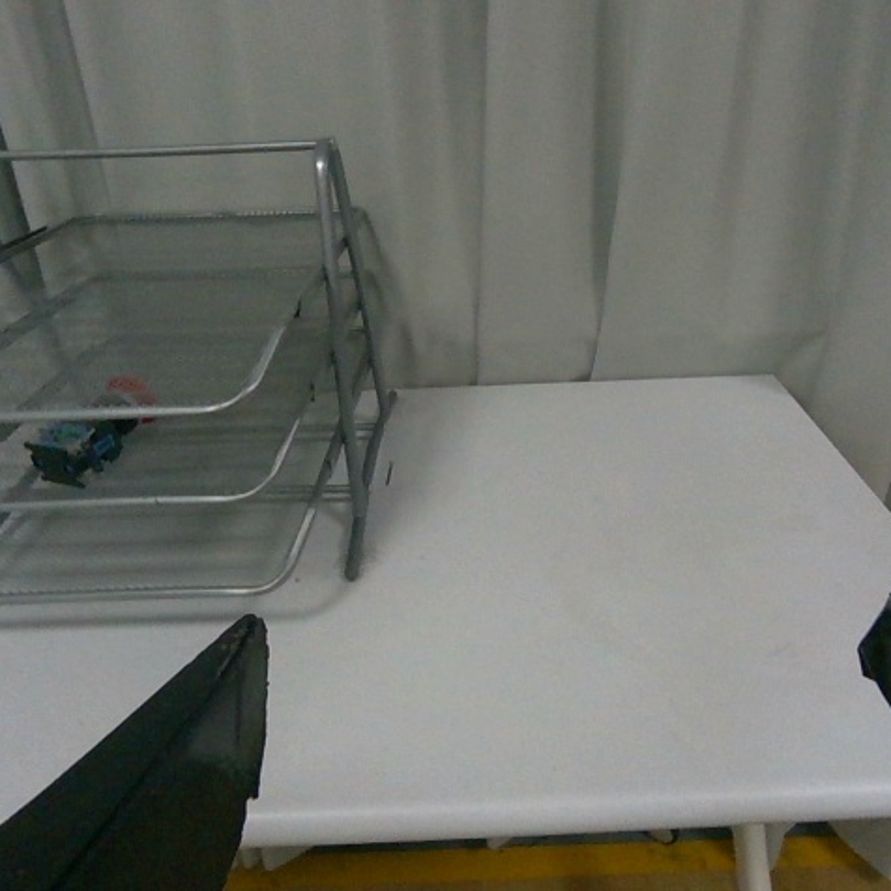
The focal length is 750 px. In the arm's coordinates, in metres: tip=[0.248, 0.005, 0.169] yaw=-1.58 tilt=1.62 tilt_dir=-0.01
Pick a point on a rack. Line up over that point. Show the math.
Rack: pixel (341, 350)
Spot straight below the gripper: below the image
Gap right in the image ≈ -0.110 m
Gap up in the image ≈ 0.409 m
Image right, in the arm's axes = (cos(yaw), sin(yaw)) = (cos(-1.58), sin(-1.58)) = (-0.009, -1.000)
Image up, in the arm's axes = (-sin(yaw), cos(yaw)) = (1.000, -0.009)
Move = gap right × image right + gap up × image up = -0.110 × (-0.009, -1.000) + 0.409 × (1.000, -0.009) = (0.410, 0.106) m
New position = tip + move = (0.248, 0.005) + (0.410, 0.106) = (0.658, 0.111) m
Distance to move = √(0.410² + 0.106²) = 0.423 m
Lined up to begin with (within 0.02 m)? 0.423 ≥ 0.02, so no
